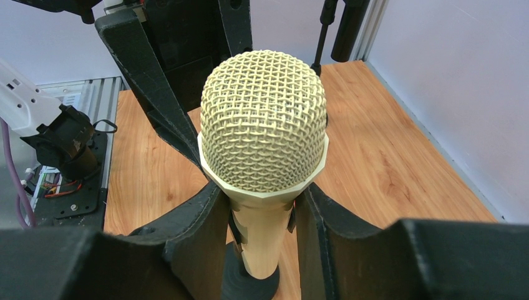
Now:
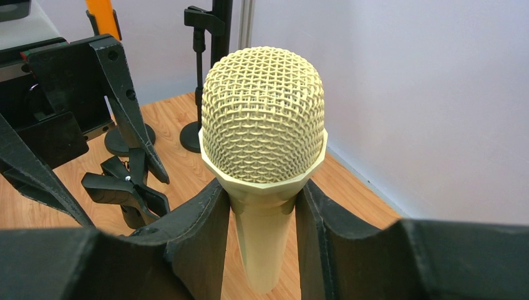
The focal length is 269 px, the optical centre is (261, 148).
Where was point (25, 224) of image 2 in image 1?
[140, 165]
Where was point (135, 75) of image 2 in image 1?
[252, 42]
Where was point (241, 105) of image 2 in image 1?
moved
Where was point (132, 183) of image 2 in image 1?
hidden
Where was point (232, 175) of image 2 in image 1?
moved
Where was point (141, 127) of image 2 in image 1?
hidden
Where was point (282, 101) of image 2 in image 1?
moved
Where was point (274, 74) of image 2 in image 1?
moved
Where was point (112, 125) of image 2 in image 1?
hidden
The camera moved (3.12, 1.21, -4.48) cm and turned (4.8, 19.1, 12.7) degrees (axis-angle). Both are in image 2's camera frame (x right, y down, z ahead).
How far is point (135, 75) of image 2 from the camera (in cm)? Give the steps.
Same point in image 1: (252, 42)
Lens distortion: small
Corrected for the turn = (252, 42) rotated by (-4.8, -19.1, -12.7) degrees = (137, 75)
Shift in x = 137 - 135 = 2 px, too small to triangulate
Estimated depth ≈ 74.6 cm
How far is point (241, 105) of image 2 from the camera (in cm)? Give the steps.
Same point in image 1: it moved, so can't triangulate
Estimated depth ≈ 8.0 cm
